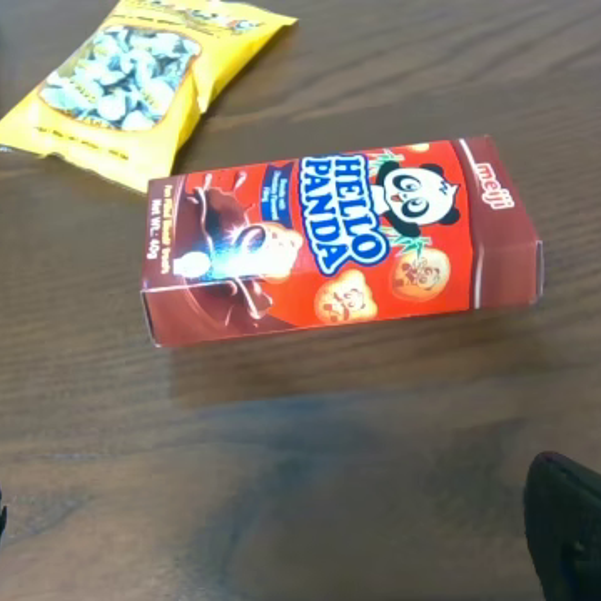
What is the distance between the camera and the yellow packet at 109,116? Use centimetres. 27.9
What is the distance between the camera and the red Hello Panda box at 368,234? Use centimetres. 19.2
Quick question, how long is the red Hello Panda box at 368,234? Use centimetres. 13.7
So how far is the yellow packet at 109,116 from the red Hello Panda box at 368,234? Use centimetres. 16.1
